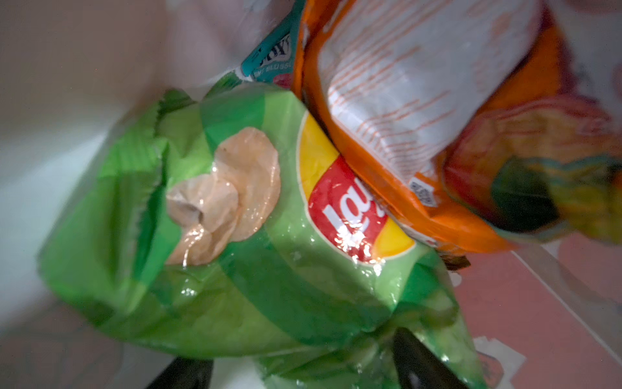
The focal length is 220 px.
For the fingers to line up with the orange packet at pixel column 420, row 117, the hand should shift 3.7 cm to the right.
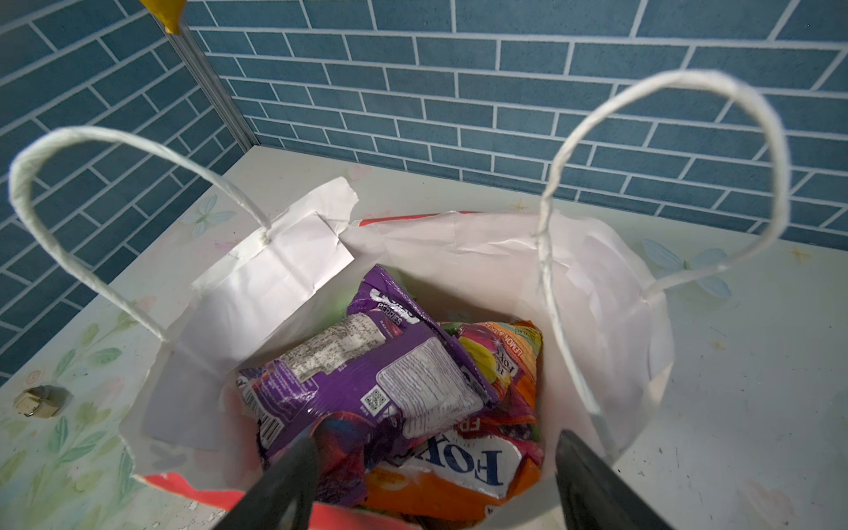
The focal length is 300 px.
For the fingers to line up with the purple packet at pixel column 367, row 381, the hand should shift 3.5 cm to the left.
